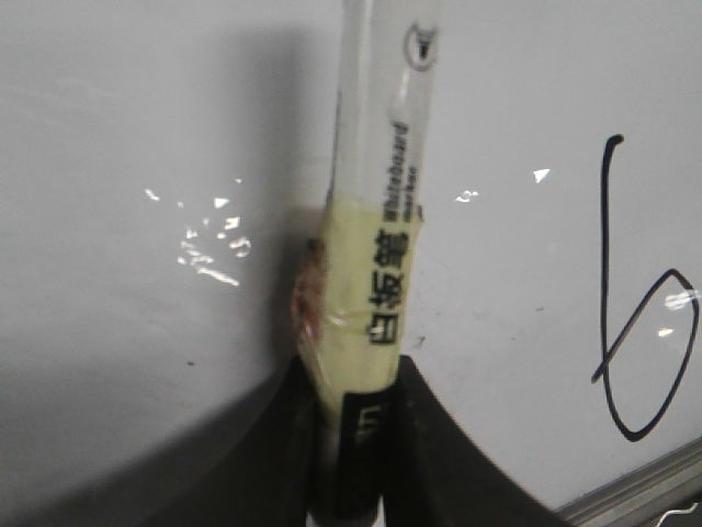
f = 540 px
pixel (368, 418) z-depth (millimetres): 89
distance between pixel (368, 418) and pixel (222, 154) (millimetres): 54
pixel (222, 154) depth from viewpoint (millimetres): 101
